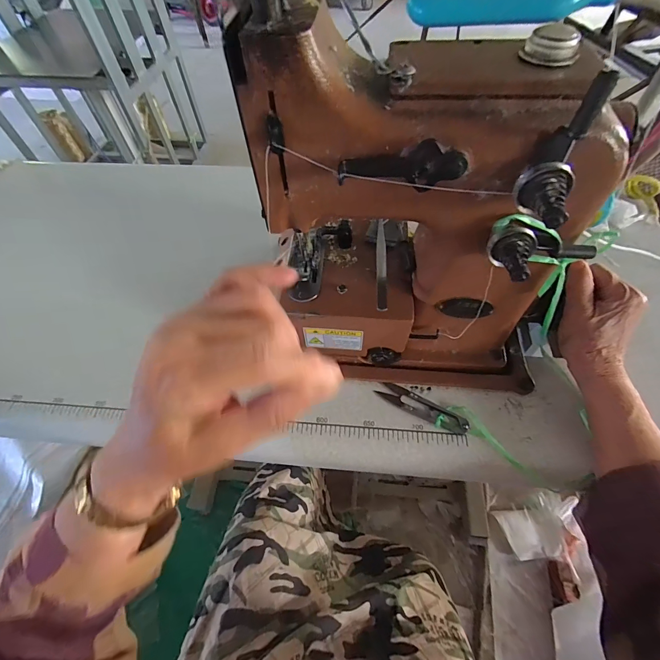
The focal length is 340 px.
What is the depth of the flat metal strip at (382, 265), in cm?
33.8
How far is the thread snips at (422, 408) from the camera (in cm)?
36.8
